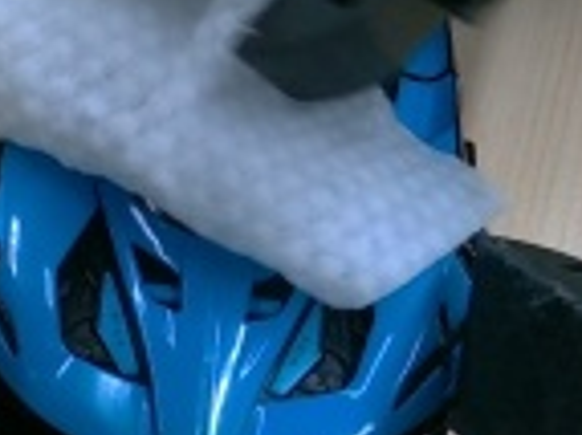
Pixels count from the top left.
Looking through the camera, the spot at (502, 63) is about 17.2 cm away.
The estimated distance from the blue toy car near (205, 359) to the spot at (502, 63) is 10.1 cm.
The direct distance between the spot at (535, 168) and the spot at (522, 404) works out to 7.7 cm.
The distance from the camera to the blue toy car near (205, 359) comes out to 9.5 cm.
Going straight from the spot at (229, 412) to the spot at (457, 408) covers 2.6 cm.
